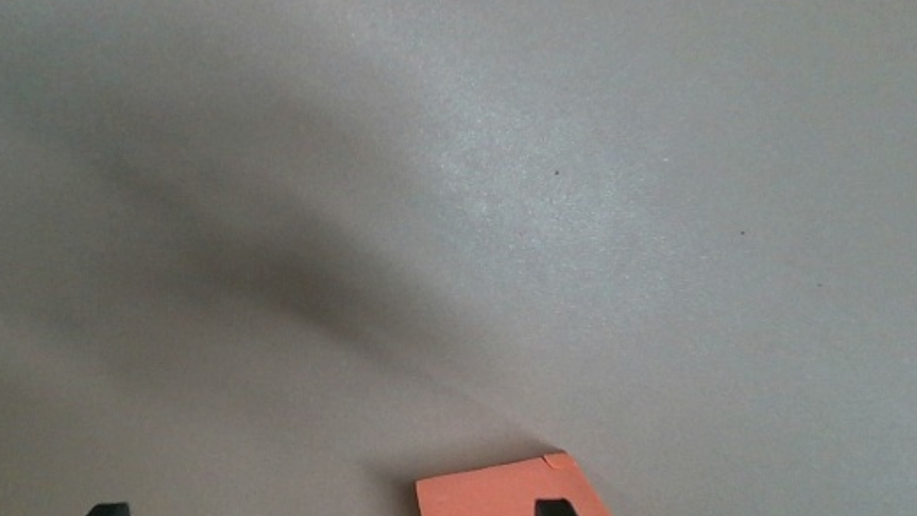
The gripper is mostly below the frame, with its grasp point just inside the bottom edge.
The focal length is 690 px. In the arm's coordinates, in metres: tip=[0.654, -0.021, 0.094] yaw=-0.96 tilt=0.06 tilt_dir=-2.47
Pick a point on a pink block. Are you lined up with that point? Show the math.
Pink block: at (476, 511)
Where the gripper would land: (348, 372)
Gap right in the picture: about 0.046 m
Gap up in the picture: about -0.042 m
Picture right, in the arm's axes = (cos(yaw), sin(yaw)) = (cos(-0.96), sin(-0.96)) = (0.574, -0.819)
Picture up, in the arm's axes = (-sin(yaw), cos(yaw)) = (0.819, 0.574)
Move = gap right * picture right + gap up * picture up = 0.046 * (0.574, -0.819) + (-0.042) * (0.819, 0.574) = (-0.008, -0.062) m
Target = tip + move = (0.654, -0.021) + (-0.008, -0.062) = (0.646, -0.083) m
Length of the move = sqrt((-0.008)^2 + (-0.062)^2) = 0.063 m
Lined up (within 0.02 m)? 0.063 >= 0.02, so no
